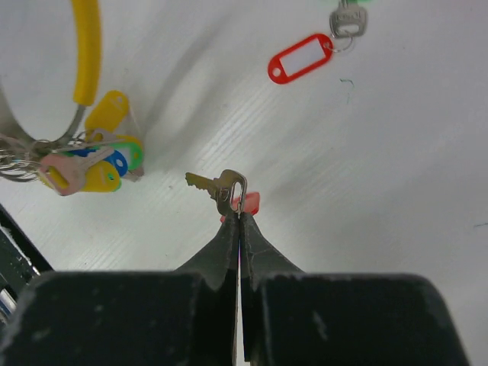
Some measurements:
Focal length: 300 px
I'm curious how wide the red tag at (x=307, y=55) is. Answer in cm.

roughly 2.1 cm

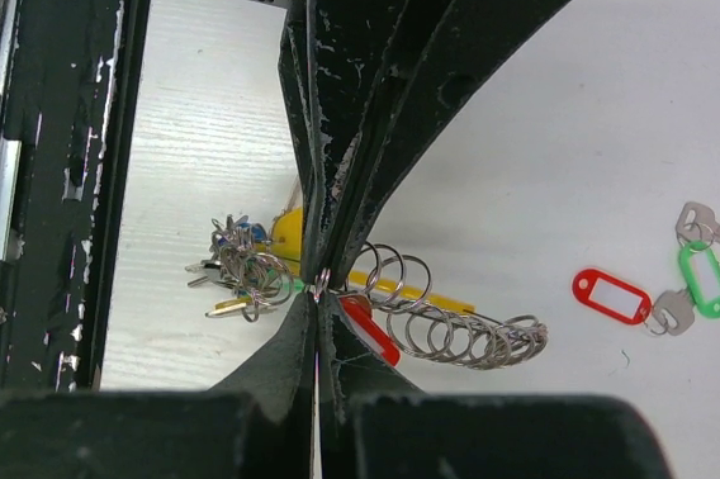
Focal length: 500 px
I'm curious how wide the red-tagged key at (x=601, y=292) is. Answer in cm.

roughly 2.2 cm

